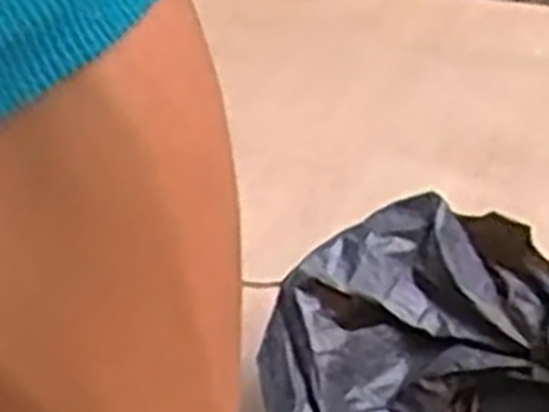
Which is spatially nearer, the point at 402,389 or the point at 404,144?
the point at 402,389

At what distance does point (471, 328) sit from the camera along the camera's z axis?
1.738 feet

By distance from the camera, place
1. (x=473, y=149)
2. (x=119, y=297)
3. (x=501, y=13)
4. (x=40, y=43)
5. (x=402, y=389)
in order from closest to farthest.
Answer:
(x=40, y=43) → (x=119, y=297) → (x=402, y=389) → (x=473, y=149) → (x=501, y=13)

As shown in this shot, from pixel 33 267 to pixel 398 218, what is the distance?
0.365 meters

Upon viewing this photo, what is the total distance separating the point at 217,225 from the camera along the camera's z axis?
216 mm

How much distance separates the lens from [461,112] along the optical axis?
0.765 metres

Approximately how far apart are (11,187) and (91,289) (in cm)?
2.5

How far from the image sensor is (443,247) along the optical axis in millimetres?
539

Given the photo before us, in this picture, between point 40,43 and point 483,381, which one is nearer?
point 40,43

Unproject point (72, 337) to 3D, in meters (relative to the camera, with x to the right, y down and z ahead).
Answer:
(-0.037, 0.024, 0.209)

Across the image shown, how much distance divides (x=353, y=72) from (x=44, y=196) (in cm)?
64.3

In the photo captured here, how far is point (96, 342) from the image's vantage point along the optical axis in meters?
0.211

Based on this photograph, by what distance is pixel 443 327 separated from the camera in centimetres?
53.4

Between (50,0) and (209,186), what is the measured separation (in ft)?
0.158

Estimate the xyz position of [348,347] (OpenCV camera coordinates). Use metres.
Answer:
(0.034, 0.066, 0.518)

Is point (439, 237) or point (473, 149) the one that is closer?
point (439, 237)

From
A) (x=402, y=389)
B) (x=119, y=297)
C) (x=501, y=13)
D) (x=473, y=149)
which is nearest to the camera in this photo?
(x=119, y=297)

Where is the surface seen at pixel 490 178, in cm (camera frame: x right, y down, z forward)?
(13.7, -1.7, 70.1)

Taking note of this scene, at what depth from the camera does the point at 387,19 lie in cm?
88.7

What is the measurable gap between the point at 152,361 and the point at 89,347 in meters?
0.013

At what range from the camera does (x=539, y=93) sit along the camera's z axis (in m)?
0.771

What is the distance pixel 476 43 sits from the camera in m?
0.837

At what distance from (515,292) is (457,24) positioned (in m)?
0.352
